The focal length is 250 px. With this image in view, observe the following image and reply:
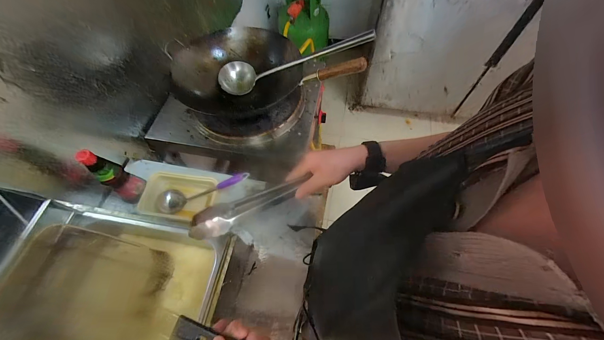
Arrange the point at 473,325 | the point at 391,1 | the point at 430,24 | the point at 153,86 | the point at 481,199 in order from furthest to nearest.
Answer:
the point at 430,24 > the point at 391,1 > the point at 153,86 > the point at 481,199 > the point at 473,325

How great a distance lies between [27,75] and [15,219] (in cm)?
28.9

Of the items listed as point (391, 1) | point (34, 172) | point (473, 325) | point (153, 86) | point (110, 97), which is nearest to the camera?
point (473, 325)

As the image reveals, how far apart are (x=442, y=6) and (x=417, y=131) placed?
944 mm

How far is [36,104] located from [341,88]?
1516 millimetres

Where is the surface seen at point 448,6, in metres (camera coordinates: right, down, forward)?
(0.680, -0.761, 1.187)

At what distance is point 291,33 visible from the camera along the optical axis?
1828 mm

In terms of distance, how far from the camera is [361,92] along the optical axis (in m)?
1.79

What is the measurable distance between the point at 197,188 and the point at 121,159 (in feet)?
0.90

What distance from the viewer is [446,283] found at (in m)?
0.19

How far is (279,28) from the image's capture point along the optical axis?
2041 millimetres

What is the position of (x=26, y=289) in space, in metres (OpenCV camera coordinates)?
(-0.476, 0.207, 0.441)

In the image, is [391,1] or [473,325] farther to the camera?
[391,1]

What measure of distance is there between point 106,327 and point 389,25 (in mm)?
1526

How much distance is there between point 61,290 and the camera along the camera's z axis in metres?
0.47

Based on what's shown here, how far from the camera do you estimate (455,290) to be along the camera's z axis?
0.18m

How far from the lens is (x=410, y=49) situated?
4.761 ft

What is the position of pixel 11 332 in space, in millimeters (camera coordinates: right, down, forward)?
(-470, 264, 413)

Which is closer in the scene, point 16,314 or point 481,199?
point 481,199

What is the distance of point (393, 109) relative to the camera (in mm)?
1950

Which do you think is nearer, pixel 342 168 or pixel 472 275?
pixel 472 275

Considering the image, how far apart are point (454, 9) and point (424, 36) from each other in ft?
0.57

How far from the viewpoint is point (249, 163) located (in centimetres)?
84.6
